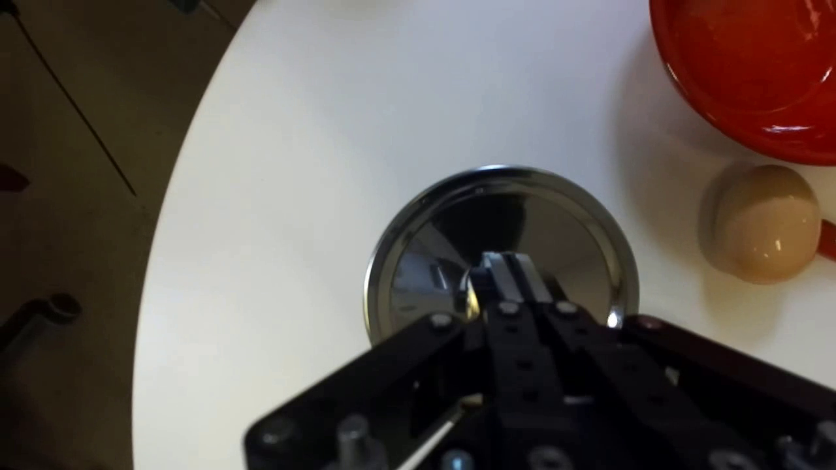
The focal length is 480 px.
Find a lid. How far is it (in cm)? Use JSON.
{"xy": [418, 281], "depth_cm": 18.9}
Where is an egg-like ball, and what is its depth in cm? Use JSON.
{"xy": [768, 226], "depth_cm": 23.1}
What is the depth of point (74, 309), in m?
1.151
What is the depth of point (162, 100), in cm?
112.2
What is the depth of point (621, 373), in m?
0.096
